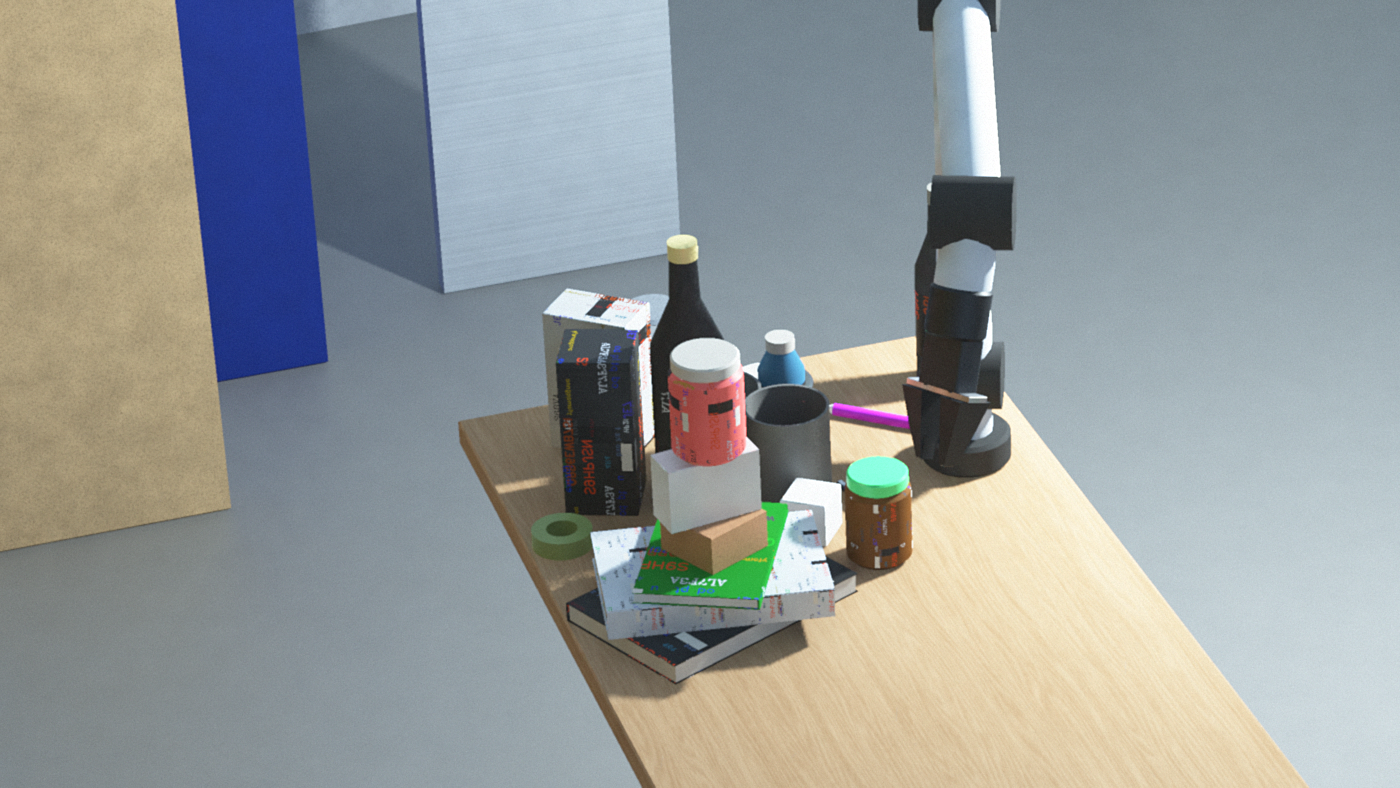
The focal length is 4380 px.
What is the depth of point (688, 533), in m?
4.235
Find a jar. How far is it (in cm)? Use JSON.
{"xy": [878, 513], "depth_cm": 431.1}
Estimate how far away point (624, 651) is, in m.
4.236
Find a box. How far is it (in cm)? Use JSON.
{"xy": [601, 421], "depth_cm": 441.1}
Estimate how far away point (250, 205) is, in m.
5.907
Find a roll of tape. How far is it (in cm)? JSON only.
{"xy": [562, 536], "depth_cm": 443.3}
